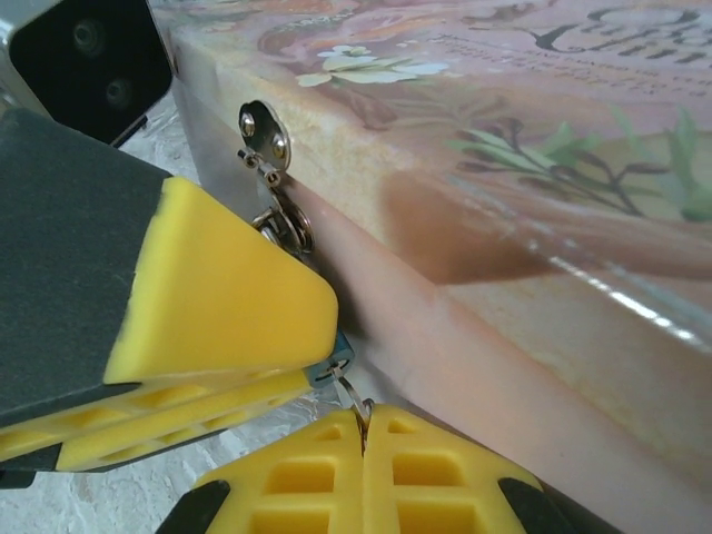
1. Does the camera see point (x=405, y=437) at a greater distance than point (x=296, y=221)? (yes/no)
No
2. Does the camera see point (x=194, y=472) at a greater distance than point (x=157, y=290)? (yes/no)
Yes
3. Measure how far point (x=296, y=221) and point (x=194, y=472) are from each other. Tell me briefly.
Straight-line distance, point (x=296, y=221) to point (x=194, y=472): 15.9cm.
4. Less than 14cm from the camera: is that where point (x=482, y=412) is? (yes/no)
Yes
5. Can you tell how far point (x=273, y=350) is from the camera? Tell me briefly.
From the viewpoint of this photo, point (x=273, y=350) is 8.5cm away.
6. How far into the scene is point (x=35, y=194), counting from the camera? Tell me briefly.
From where the picture was taken, point (x=35, y=194) is about 6.7cm away.
